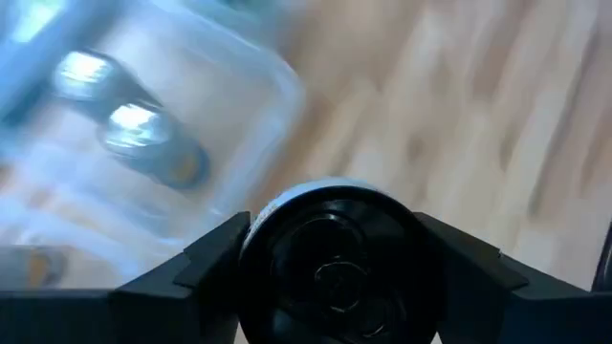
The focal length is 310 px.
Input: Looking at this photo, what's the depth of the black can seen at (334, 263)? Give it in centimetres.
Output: around 7.9 cm
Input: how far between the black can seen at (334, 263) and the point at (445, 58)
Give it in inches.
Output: around 16.6 in
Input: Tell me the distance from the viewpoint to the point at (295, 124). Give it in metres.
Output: around 0.395 m
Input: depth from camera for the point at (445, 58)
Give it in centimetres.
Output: around 41.5 cm
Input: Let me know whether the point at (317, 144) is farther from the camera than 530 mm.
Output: no
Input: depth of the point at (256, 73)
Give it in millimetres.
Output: around 410 mm
